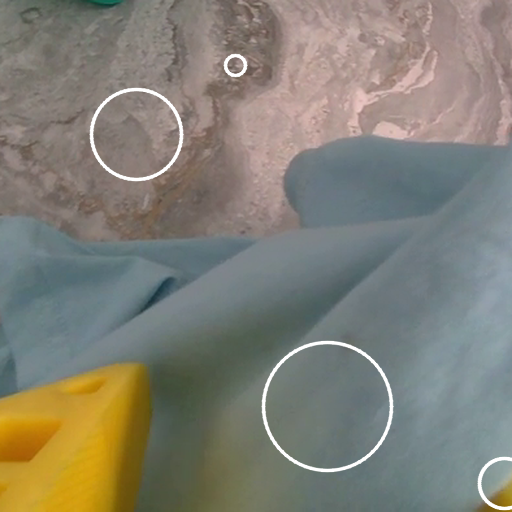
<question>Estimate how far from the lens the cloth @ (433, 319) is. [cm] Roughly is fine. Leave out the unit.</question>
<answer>6</answer>
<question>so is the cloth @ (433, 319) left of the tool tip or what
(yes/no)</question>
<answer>no</answer>
